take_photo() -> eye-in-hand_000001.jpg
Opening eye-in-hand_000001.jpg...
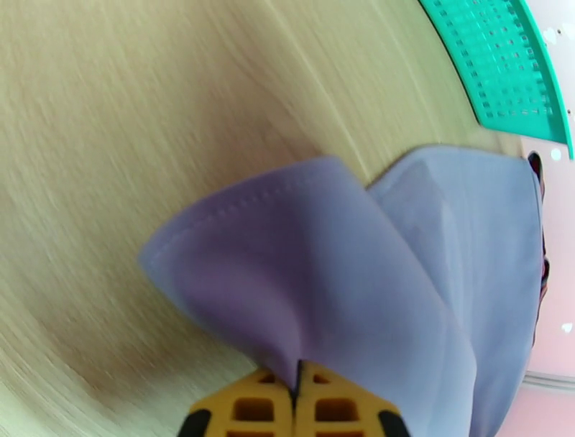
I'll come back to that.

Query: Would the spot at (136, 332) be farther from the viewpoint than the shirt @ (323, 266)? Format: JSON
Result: {"result": false}
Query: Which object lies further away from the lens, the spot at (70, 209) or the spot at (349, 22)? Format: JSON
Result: {"result": "spot at (349, 22)"}
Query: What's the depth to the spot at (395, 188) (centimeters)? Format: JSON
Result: {"result_cm": 16.0}
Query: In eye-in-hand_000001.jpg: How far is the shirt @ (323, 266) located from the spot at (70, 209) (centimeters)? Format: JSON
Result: {"result_cm": 10.1}
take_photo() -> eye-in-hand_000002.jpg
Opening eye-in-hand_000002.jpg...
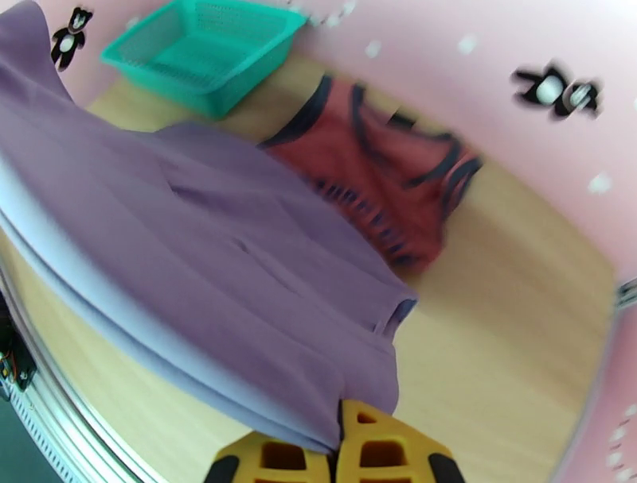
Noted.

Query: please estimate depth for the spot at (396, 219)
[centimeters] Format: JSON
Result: {"result_cm": 42.1}
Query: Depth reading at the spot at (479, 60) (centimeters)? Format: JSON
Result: {"result_cm": 39.7}
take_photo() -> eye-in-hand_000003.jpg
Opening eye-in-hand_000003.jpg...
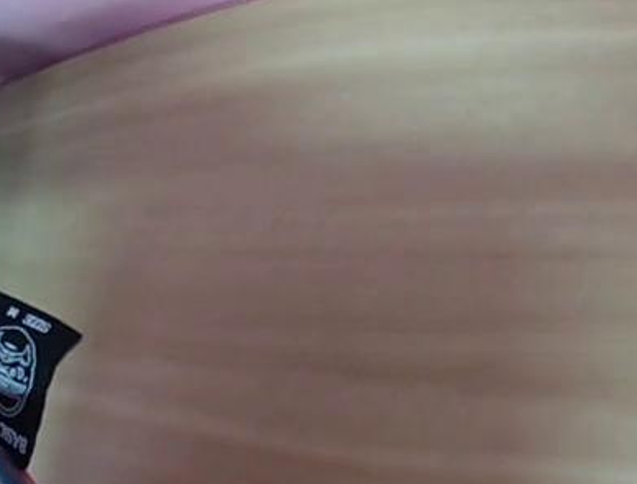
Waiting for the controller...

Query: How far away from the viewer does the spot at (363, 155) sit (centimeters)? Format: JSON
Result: {"result_cm": 27.3}
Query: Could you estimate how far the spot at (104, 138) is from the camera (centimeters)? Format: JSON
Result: {"result_cm": 36.8}
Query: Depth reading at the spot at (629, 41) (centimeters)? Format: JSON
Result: {"result_cm": 22.5}
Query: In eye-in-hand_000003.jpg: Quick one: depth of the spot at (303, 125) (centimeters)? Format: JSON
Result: {"result_cm": 29.5}
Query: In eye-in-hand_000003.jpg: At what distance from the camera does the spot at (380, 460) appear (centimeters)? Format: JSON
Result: {"result_cm": 23.4}
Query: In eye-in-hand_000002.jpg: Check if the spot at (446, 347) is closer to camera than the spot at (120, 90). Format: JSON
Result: {"result": true}
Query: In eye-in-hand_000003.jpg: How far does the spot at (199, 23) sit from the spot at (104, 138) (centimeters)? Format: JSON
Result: {"result_cm": 8.3}
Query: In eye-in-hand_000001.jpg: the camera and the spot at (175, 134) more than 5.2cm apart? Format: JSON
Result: {"result": true}
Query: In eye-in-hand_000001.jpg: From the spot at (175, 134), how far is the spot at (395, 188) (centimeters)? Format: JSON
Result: {"result_cm": 11.7}
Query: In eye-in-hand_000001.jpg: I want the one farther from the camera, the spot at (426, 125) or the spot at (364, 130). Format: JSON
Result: {"result": "spot at (426, 125)"}
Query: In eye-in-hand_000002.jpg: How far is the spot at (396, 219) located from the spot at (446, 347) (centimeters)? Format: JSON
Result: {"result_cm": 17.6}
